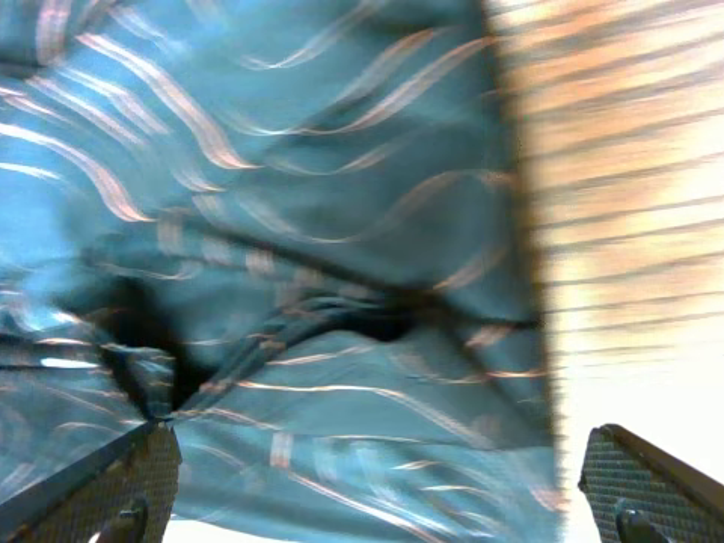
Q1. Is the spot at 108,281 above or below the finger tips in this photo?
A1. above

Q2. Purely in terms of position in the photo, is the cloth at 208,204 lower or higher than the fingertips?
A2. higher

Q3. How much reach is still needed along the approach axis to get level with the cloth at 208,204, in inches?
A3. 3 inches

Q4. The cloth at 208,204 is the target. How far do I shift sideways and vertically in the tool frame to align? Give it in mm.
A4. left: 57 millimetres and up: 24 millimetres

